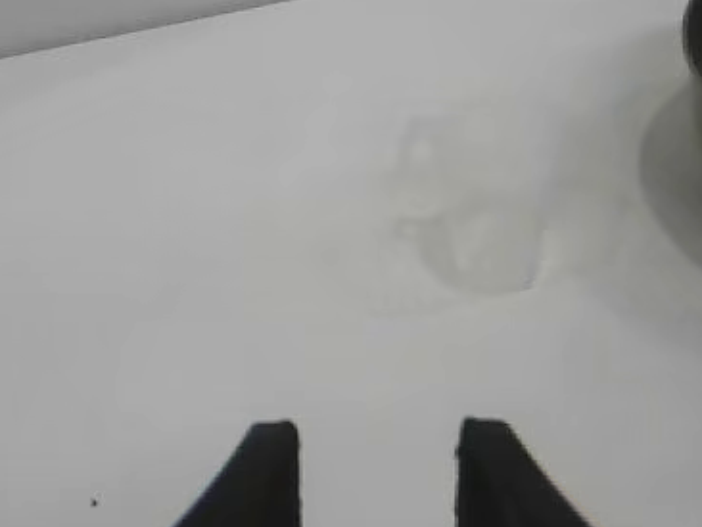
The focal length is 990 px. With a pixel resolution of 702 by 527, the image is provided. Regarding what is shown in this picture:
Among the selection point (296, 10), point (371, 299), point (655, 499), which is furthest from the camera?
point (296, 10)

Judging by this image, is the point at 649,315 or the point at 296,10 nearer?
the point at 649,315

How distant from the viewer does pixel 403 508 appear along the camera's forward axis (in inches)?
15.61

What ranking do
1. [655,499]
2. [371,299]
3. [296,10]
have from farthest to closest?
[296,10]
[371,299]
[655,499]

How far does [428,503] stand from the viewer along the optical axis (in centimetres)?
39.6

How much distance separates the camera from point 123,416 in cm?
44.4

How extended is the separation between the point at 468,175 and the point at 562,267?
0.082 m

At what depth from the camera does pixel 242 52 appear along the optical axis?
0.631m

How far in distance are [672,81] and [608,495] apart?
0.888ft

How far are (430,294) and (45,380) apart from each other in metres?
0.183

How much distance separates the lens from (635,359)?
0.426m

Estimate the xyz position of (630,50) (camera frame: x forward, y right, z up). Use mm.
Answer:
(586, 166, 126)

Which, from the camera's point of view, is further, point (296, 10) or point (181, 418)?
point (296, 10)

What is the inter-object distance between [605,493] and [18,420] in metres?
0.256

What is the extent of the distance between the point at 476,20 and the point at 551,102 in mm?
101

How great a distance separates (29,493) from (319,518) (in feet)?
0.412

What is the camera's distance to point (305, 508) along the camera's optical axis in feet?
1.319

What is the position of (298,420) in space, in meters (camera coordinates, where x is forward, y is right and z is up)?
(0.430, -0.023, -0.068)

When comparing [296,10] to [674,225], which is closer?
[674,225]

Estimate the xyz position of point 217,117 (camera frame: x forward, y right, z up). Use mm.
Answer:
(585, -78, 86)

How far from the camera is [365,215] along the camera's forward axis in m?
0.512

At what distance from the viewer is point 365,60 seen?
613 mm

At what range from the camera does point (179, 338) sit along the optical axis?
471 mm
